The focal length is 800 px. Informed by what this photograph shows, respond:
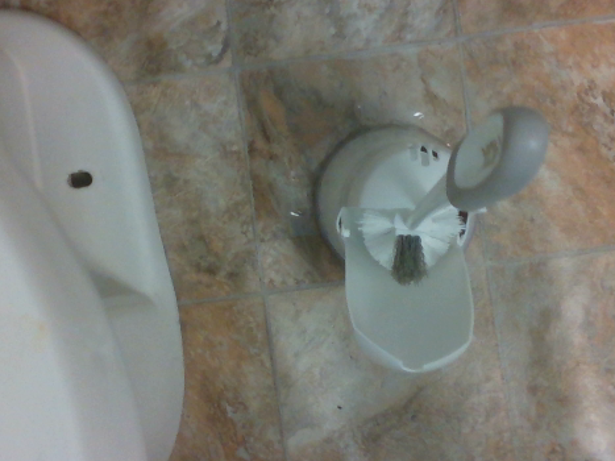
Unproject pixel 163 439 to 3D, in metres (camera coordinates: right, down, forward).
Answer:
(-0.119, 0.172, 0.670)

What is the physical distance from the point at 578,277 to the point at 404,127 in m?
0.193

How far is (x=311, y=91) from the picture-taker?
0.678 meters

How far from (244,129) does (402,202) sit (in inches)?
8.54

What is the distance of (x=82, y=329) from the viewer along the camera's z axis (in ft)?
1.183

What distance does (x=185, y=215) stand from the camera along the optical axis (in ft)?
2.250

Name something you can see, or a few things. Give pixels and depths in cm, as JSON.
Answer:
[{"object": "round holder", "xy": [401, 311], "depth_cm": 55.5}]

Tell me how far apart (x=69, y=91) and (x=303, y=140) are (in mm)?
201

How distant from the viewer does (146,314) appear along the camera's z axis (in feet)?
2.132

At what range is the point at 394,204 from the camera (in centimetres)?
51.2

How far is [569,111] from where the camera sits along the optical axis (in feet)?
2.214

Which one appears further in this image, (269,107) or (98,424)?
(269,107)

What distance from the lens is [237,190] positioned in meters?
0.684

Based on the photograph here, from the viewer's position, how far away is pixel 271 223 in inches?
26.98

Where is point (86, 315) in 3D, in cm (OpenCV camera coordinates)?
(-10.2, 3.9, 36.9)

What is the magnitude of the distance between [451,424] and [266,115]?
12.09 inches

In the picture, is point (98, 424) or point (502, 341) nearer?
point (98, 424)

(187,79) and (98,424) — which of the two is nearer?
(98,424)
